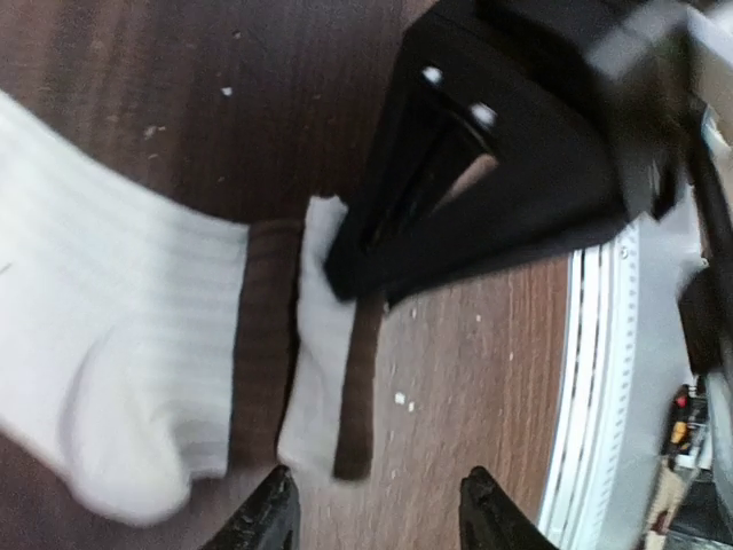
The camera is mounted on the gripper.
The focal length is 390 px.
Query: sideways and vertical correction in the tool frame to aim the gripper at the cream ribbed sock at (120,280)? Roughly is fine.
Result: 7 centimeters left, 5 centimeters up
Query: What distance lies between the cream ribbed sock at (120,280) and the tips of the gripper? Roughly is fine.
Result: 9 centimeters
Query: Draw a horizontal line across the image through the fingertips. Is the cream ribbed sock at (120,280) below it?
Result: no
